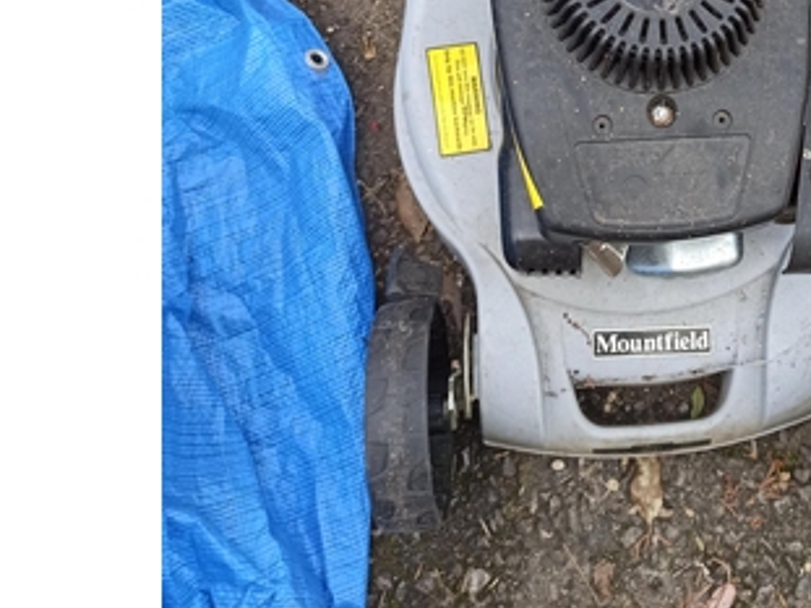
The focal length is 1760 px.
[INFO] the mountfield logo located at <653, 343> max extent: 9 cm
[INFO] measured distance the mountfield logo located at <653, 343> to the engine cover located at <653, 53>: 27 cm
